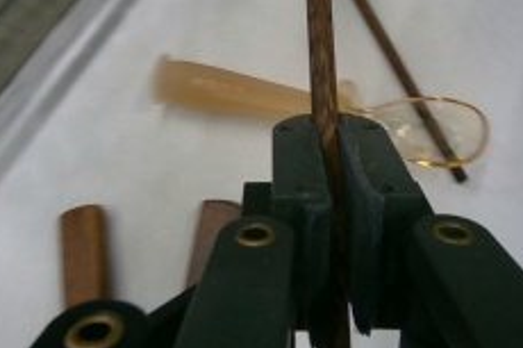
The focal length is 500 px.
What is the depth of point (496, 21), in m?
0.223
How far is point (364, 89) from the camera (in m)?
0.208
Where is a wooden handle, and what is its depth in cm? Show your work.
Pixel: (80, 221)
Edges: (62, 256), (105, 254)
Apparent span = sqrt((105 - 62)**2 + (256 - 254)**2) = 43 px
Physical span ~ 1.5 cm
Depth = focal length * physical span / apparent span = 500 * 1.5 / 43 = 17.4 cm
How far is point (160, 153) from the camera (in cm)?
19.7
